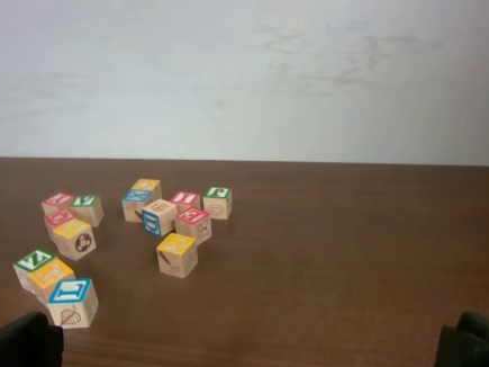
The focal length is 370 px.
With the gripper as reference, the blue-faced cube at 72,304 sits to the left.
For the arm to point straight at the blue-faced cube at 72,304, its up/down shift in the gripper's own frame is 132 millimetres down.
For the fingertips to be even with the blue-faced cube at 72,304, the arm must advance 167 millimetres.
